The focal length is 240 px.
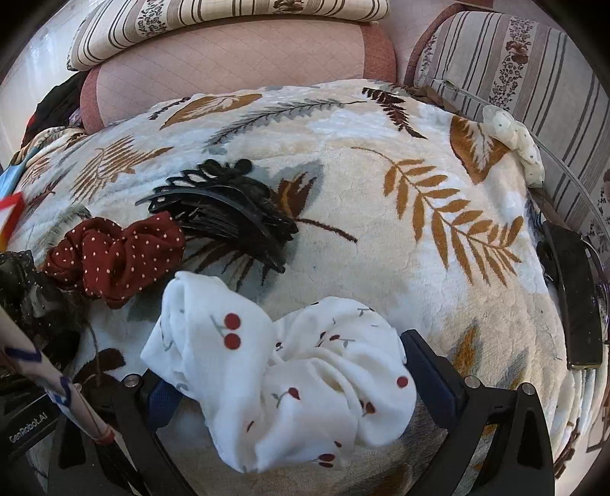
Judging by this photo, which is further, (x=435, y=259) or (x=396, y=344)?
(x=435, y=259)

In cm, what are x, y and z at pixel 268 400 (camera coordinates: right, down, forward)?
(-1.0, 4.2, 6.3)

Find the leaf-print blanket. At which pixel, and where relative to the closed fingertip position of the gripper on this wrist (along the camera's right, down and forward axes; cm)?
(382, 237), offset (5.1, -5.3, 1.4)

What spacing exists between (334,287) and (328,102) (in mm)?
296

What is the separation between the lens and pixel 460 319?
0.109 metres

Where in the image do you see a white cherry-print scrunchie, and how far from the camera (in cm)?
(290, 381), 6.8 cm

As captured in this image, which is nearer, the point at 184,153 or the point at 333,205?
the point at 333,205

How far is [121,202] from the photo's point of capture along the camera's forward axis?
16.1 centimetres

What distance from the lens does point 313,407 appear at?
0.062 m

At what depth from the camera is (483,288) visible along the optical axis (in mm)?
121

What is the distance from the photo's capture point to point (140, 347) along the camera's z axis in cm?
9.6

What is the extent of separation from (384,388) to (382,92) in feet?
1.466

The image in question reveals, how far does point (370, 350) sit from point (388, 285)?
56mm

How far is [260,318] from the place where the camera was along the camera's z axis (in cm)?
7.0

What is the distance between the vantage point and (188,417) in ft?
0.262

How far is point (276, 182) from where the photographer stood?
0.572 ft

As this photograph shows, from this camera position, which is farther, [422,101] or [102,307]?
[422,101]

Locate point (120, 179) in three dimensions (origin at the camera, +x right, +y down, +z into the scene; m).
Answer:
(-0.188, -0.088, 0.178)
